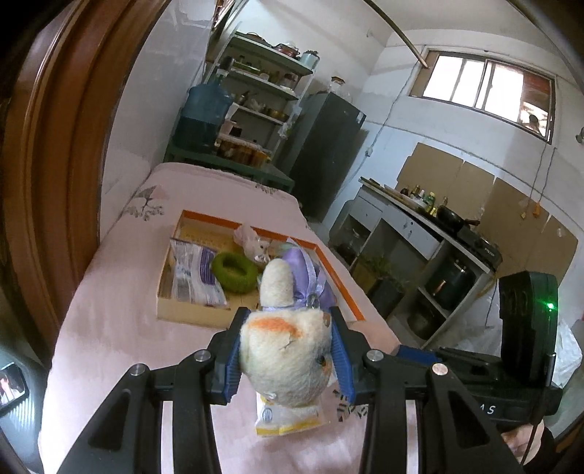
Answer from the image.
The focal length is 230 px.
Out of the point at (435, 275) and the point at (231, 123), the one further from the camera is the point at (231, 123).
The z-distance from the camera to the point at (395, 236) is 1637 mm.
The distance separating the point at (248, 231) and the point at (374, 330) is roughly 268 mm.
